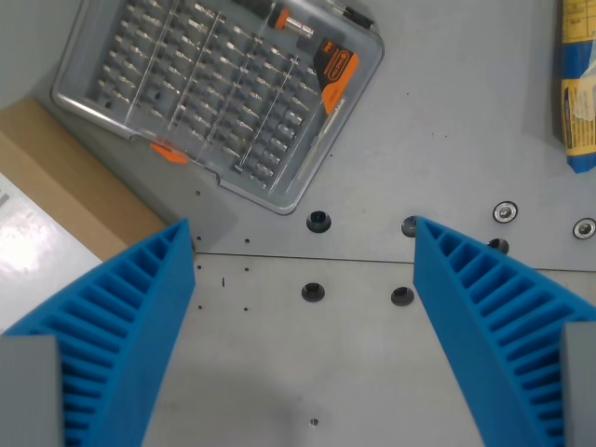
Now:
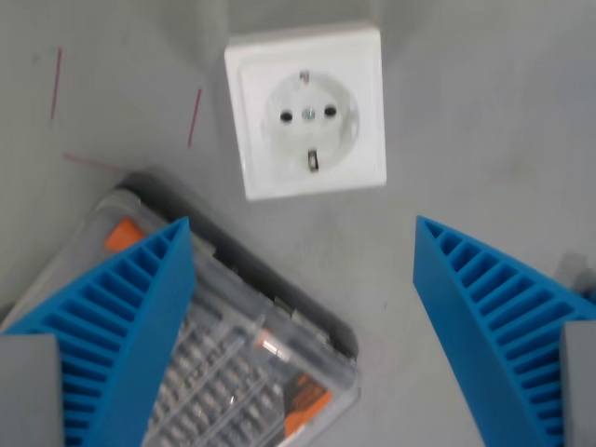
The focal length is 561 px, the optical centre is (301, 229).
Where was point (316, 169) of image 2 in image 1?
out of view
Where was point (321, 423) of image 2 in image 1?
[355, 91]
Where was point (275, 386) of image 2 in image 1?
[306, 63]
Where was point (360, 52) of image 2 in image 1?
out of view
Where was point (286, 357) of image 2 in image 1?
[310, 31]
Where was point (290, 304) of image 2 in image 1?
out of view
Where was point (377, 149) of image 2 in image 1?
out of view
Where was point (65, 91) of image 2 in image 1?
out of view
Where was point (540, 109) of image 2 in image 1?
out of view
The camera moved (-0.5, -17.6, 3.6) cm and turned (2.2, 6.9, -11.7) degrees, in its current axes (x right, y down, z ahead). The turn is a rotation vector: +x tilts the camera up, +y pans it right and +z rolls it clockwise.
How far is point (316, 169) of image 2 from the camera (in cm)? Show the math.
Match in image 1: out of view, so can't triangulate
Depth by eye ≈ 23.6 cm
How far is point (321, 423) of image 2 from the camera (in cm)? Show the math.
Match in image 1: (355, 91)
Lens distortion: small
Without the rotation = (355, 91) rotated by (-2.2, -6.9, 11.7) degrees = (312, 121)
Parallax in y = 121 - 423 = -302 px
Pixels from centre = 121 - 229 = -108 px
Depth = (focal length · move down - pixels from centre · move ahead) / parallax = (561 · (-17.6) - (-108) · 3.6) / (-302) = (-9873.6 - (-388.8)) / (-302) = -9484.8 / (-302) = 31.4 cm
